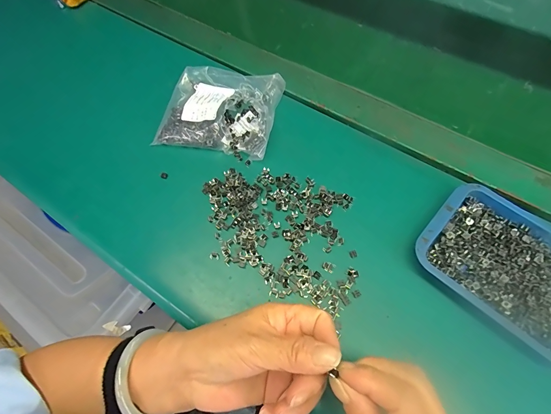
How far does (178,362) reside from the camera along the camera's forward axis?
0.717 feet

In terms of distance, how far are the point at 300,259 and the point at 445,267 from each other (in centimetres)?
14.2

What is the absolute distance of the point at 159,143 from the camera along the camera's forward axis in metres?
0.387

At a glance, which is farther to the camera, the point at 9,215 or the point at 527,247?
the point at 9,215

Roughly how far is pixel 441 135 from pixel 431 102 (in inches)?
2.43

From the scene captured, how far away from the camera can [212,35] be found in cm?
46.2

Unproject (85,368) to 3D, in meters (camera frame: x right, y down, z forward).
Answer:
(-0.162, 0.137, 0.258)

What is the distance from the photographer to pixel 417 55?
0.446 m

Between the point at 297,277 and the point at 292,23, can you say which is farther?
the point at 292,23

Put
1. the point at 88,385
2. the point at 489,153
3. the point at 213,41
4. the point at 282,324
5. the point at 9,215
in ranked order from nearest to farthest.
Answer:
the point at 282,324
the point at 88,385
the point at 489,153
the point at 213,41
the point at 9,215

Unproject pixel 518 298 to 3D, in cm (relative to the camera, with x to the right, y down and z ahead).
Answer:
(22.4, 8.5, 28.2)

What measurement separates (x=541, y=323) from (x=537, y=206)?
12.8cm

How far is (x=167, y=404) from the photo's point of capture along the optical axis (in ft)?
0.739

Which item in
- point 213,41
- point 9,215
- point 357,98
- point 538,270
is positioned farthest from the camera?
point 9,215

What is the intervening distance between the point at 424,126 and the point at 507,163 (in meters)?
0.101

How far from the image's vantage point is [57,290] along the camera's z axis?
67.6 cm

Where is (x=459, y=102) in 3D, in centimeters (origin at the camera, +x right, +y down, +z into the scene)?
(24.6, -13.9, 40.8)

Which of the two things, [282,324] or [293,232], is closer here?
[282,324]

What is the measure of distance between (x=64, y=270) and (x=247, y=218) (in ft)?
1.919

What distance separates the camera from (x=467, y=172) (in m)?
0.350

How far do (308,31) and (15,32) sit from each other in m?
0.590

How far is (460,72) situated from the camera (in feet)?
1.398

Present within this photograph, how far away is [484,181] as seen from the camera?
343 millimetres
